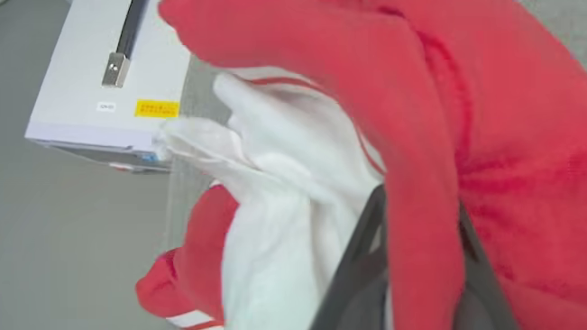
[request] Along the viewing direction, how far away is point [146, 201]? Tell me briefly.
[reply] I'd estimate 781 millimetres.
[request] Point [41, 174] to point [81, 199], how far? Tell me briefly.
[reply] About 114 millimetres apart.
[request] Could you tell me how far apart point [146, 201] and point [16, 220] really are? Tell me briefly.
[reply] It comes to 287 millimetres.
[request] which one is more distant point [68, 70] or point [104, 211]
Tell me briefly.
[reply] Looks like point [104, 211].
